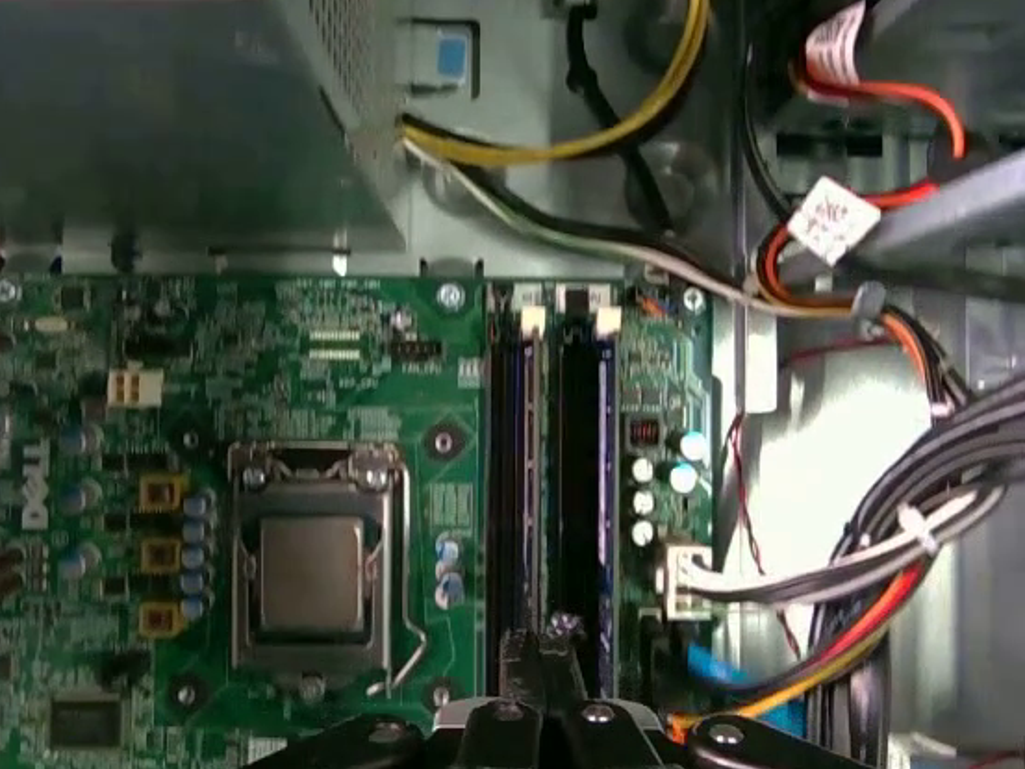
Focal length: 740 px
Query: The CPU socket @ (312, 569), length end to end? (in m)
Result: About 0.066 m
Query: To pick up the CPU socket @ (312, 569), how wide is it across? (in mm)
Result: About 46 mm
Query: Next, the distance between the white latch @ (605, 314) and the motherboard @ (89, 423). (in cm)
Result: About 15.2 cm
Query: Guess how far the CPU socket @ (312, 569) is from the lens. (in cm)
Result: About 21.1 cm
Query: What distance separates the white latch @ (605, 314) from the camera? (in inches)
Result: About 7.9 in
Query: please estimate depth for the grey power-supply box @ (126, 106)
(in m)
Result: About 0.112 m
